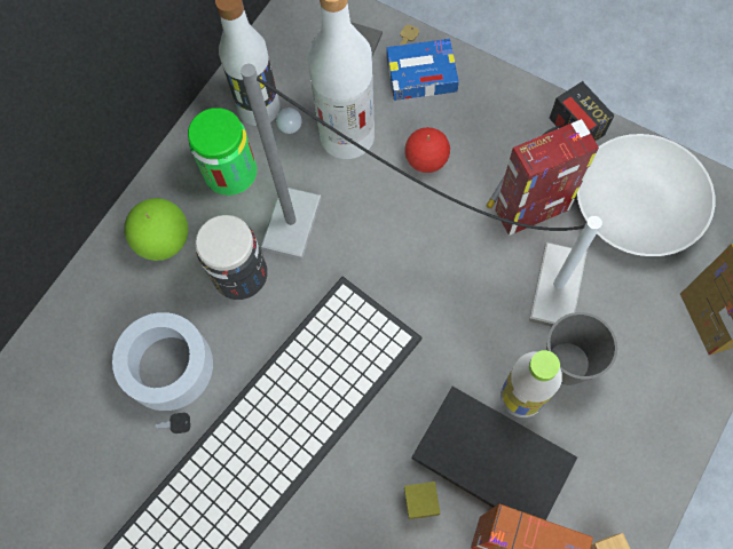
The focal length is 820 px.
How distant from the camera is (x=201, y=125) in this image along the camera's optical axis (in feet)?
3.346

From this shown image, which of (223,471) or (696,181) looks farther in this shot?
(696,181)

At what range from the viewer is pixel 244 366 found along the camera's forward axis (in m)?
1.031

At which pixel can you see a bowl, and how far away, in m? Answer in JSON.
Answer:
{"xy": [647, 195], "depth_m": 1.091}

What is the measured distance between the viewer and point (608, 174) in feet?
3.600

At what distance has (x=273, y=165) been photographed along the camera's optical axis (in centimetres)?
92.1

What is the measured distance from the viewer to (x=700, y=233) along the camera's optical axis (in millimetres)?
1030

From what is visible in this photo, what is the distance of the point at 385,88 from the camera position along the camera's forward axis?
1163mm

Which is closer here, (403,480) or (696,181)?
(403,480)

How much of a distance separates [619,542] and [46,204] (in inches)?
30.15

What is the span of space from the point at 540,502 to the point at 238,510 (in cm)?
34.7

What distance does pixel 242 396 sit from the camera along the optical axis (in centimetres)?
100.4

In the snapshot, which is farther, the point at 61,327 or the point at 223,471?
the point at 61,327

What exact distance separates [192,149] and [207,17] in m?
0.197

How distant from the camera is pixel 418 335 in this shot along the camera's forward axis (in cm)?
102.4

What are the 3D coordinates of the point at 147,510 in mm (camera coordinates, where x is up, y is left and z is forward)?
(-277, 257, 960)

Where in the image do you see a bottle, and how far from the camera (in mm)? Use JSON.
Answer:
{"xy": [531, 383], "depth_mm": 879}

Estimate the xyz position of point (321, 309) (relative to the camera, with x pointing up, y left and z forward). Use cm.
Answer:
(-4.4, 5.7, 103.6)

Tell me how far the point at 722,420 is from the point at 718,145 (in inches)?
47.50
